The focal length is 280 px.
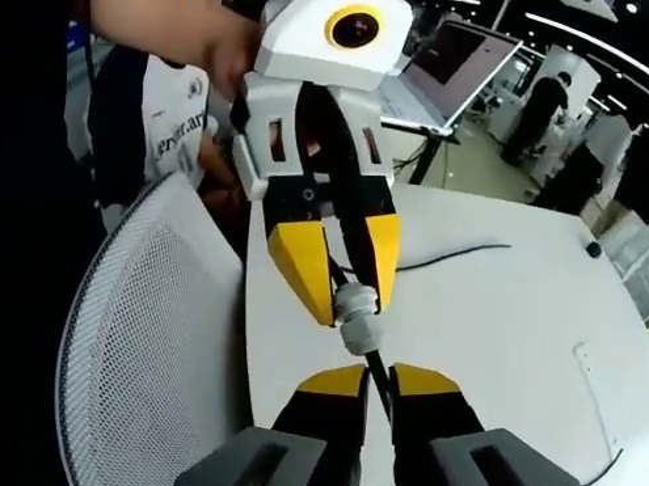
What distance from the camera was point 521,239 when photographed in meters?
0.546

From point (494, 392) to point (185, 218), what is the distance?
443mm

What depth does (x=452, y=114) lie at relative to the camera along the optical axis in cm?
43.1

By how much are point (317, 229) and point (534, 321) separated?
19.31 inches

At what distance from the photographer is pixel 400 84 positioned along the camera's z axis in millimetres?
600

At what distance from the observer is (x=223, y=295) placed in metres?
0.320

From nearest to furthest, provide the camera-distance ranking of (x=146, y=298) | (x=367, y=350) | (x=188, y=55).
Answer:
(x=367, y=350)
(x=188, y=55)
(x=146, y=298)

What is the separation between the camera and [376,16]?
91 millimetres

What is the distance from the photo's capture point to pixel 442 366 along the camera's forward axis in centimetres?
31.6

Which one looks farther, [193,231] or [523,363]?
[523,363]

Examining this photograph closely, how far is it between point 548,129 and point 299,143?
375.4 cm

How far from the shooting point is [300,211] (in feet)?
0.384

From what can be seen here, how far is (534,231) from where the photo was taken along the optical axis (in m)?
0.585

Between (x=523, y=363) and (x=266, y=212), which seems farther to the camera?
(x=523, y=363)

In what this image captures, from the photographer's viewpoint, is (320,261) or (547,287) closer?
(320,261)

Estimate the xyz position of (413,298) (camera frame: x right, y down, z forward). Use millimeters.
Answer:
(127, 81, 381)

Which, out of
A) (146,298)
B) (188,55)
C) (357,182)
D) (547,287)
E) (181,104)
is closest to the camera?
(357,182)

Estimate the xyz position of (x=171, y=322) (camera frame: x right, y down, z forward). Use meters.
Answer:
(-0.145, 0.074, 0.224)

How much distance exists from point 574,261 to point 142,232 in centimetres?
93.4

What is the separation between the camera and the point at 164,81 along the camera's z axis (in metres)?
0.436

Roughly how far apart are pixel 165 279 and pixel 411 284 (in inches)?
12.83

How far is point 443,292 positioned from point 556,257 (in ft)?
1.438

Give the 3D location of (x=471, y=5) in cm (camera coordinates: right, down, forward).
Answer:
(250.2, -446.2, 318.6)
